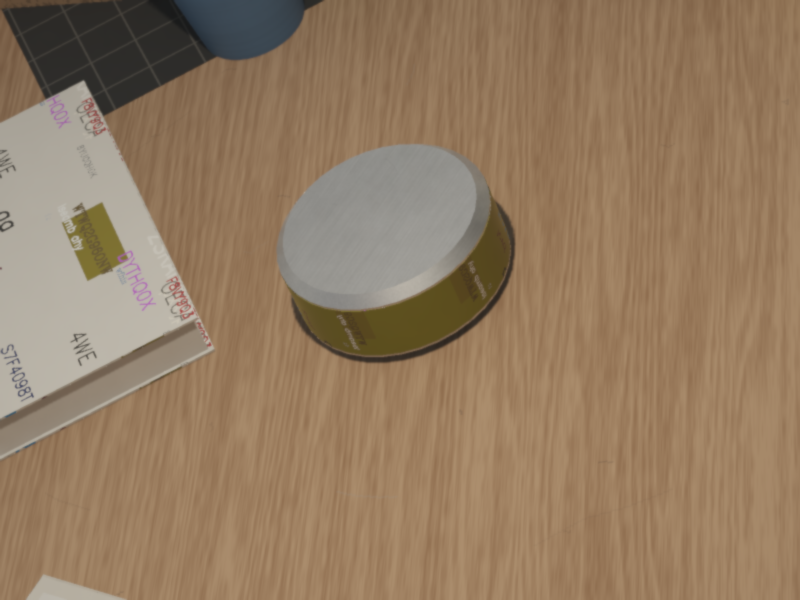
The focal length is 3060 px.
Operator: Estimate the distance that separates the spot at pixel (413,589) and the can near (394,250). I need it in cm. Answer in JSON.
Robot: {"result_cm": 13.7}
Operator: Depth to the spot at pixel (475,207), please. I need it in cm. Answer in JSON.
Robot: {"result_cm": 113.8}
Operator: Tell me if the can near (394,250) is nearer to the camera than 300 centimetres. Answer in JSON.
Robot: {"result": true}
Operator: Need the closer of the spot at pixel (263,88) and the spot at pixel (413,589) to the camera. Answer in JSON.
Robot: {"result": "spot at pixel (413,589)"}
